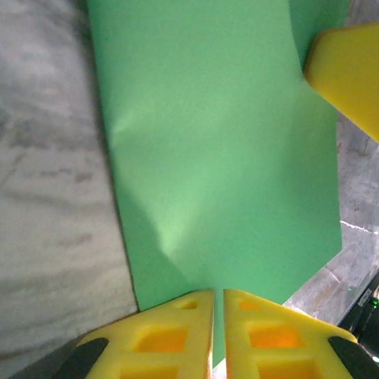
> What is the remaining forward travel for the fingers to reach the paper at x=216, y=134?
Roughly 0.006 metres.
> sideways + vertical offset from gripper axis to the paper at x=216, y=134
0.001 metres left and 0.051 metres up should do it.
